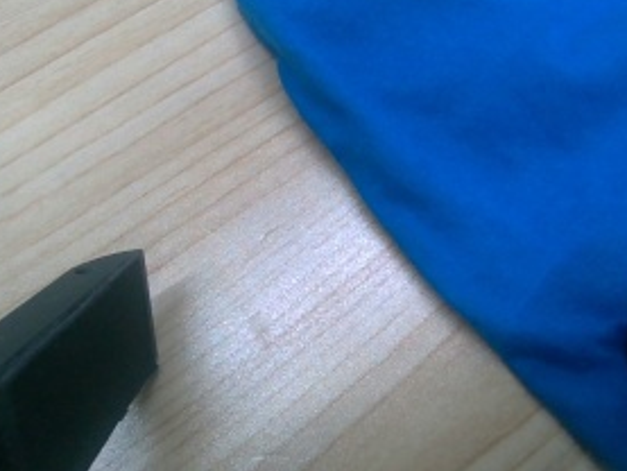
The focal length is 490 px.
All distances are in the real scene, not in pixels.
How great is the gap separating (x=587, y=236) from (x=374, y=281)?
0.042 m

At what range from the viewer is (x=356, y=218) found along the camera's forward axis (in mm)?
107

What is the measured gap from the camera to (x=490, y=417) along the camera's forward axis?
9.1 centimetres

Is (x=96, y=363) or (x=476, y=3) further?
(x=476, y=3)

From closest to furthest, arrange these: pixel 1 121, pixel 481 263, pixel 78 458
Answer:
pixel 78 458 < pixel 481 263 < pixel 1 121

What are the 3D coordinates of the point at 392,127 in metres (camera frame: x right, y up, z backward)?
(0.018, 0.024, -0.108)

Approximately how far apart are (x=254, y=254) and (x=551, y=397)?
0.065m

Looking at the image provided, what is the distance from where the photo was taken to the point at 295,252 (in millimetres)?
105

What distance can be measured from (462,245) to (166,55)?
8.6 cm

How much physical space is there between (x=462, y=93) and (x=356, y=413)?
72mm

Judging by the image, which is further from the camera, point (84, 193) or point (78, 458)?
point (84, 193)

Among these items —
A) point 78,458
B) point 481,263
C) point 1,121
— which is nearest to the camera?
point 78,458

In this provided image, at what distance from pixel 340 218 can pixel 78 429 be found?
6.3 centimetres

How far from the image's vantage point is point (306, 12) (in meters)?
0.117

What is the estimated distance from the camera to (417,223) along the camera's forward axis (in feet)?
0.337

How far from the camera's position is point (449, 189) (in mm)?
102

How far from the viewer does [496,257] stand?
0.098m

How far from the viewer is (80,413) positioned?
6.7 centimetres

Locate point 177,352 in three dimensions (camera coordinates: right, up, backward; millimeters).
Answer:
(-27, -23, -98)

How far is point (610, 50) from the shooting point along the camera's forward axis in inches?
4.41

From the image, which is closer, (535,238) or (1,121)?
(535,238)

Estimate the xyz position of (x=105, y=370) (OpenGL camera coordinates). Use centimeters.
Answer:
(-3.0, -2.0, -7.2)

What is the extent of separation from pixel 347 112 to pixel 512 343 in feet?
0.195
